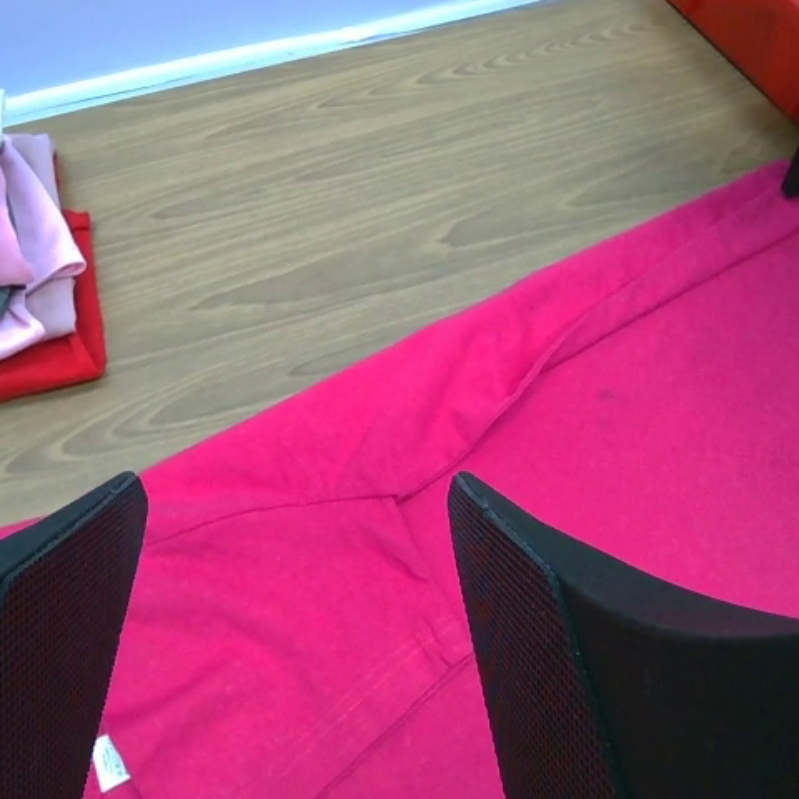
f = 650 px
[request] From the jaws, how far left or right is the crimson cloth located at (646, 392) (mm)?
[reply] Right 219 mm.
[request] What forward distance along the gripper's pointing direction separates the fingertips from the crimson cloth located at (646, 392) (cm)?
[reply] 19.7 cm.
